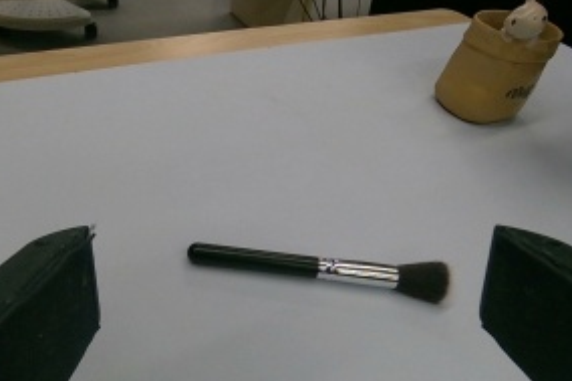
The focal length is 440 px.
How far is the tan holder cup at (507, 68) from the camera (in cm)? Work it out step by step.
Real size ~ 7.2 cm
Edge pixels: (461, 42), (534, 84)
Size in the image = sqrt((534 - 461)**2 + (84 - 42)**2) = 84 px
Distance from the camera = focal length * real size / size in the image = 440 * 7.2 / 84 = 37.7 cm
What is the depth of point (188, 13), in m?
1.976
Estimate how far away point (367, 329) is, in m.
0.230
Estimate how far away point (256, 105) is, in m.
0.379
